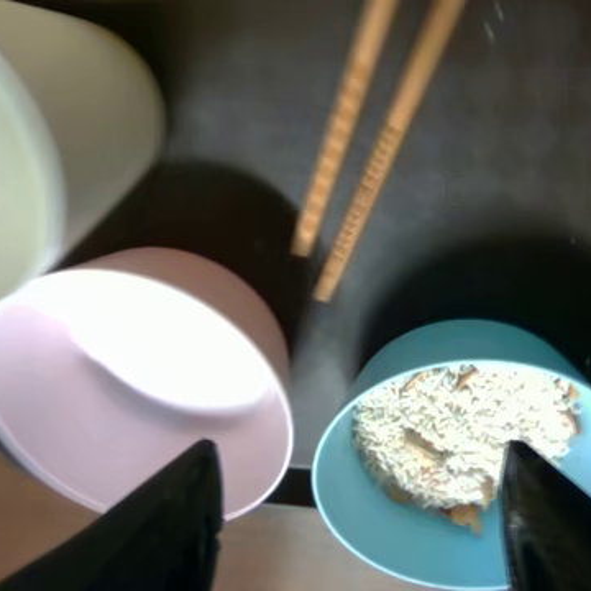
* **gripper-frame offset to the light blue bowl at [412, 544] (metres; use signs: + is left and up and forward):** -0.024, -0.118, 0.088
